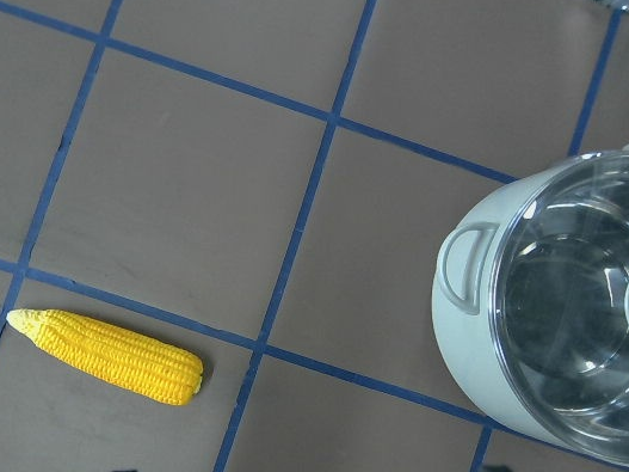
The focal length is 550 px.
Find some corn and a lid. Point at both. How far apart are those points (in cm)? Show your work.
Corn: at (160, 371), depth ≈ 48.4 cm
Lid: at (566, 262), depth ≈ 51.1 cm
Offset across the image ≈ 38.3 cm
Depth offset = 51.1 − 48.4 = 2.7 cm
Total distance = √(offset across the image² + depth offset²) = √(38.3² + 2.7²) = 38.4 cm
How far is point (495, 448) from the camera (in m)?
0.546
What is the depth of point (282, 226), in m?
0.544
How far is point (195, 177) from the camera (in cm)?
54.2
